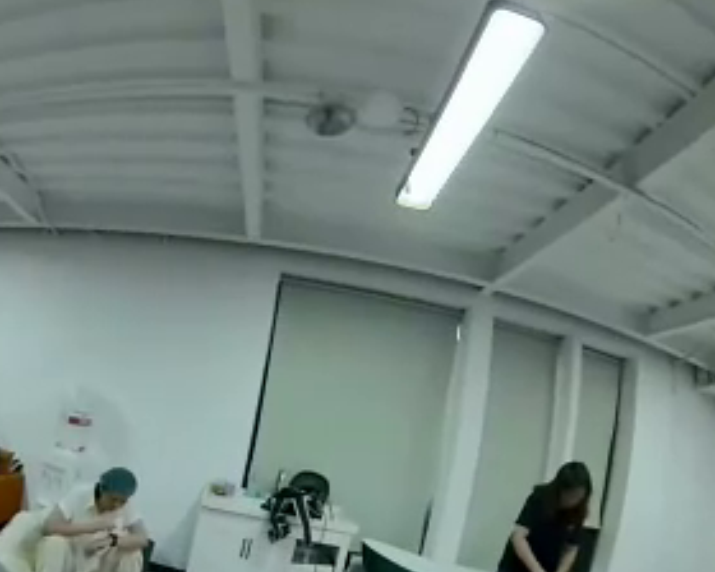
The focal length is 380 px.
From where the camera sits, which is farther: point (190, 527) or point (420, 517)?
point (420, 517)

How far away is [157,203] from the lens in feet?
9.559

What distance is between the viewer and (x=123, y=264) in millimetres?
2921

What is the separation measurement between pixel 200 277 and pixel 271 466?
1644 millimetres

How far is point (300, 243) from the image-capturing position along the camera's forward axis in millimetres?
3056

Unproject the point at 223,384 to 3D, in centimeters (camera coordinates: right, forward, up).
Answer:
(-99.4, 276.8, -72.4)

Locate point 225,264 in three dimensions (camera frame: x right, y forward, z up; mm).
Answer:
(-1044, 3121, 211)

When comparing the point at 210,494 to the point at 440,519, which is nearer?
the point at 210,494

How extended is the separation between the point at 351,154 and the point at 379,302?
1.366 m

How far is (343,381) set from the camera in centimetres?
310.5

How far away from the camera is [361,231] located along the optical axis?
3.196m

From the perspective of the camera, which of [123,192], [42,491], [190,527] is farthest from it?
[123,192]

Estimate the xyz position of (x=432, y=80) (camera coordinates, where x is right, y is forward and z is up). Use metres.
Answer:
(0.383, 1.892, 0.946)

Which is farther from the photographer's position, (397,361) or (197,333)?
(397,361)

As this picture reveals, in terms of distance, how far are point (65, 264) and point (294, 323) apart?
6.871 ft

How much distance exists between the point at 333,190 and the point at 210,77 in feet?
3.684

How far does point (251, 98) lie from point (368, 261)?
1.840 meters

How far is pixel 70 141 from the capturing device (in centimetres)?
213.8

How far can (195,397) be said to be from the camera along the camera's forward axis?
267.4cm

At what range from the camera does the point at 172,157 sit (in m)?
2.420

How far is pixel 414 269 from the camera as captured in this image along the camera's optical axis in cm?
324.3

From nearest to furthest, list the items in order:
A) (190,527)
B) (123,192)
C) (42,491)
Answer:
(42,491), (190,527), (123,192)

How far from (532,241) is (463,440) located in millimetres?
1536
